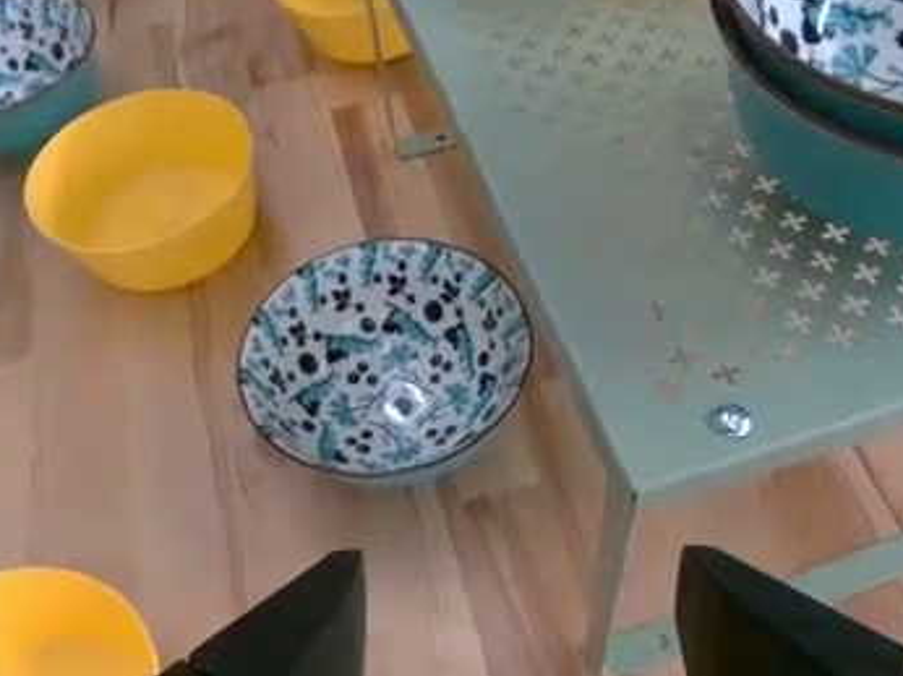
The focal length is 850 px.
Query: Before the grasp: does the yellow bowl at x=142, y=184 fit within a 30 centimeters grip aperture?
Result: yes
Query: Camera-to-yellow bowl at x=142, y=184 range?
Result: 48.1 centimeters
